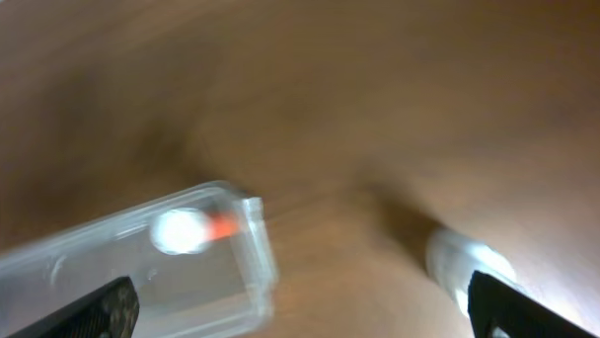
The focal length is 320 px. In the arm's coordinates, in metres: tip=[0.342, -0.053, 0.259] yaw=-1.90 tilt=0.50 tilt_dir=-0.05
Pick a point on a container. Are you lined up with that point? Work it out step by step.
Container: at (204, 281)
Spot straight below the gripper: (326, 219)
Error right in the image ≈ -0.146 m
Error up in the image ≈ -0.076 m
Image right, in the arm's axes = (cos(yaw), sin(yaw)) = (cos(-1.90), sin(-1.90)) = (-0.323, -0.946)
Image up, in the arm's axes = (-sin(yaw), cos(yaw)) = (0.946, -0.323)
Move = error right · image right + error up · image up = -0.146 · (-0.323, -0.946) + (-0.076) · (0.946, -0.323) = (-0.025, 0.163) m
Goal = tip + move = (0.342, -0.053) + (-0.025, 0.163) = (0.317, 0.110) m
Length of the move = √((-0.025)² + 0.163²) = 0.165 m
Lined up (within 0.02 m)? 0.165 ≥ 0.02, so no
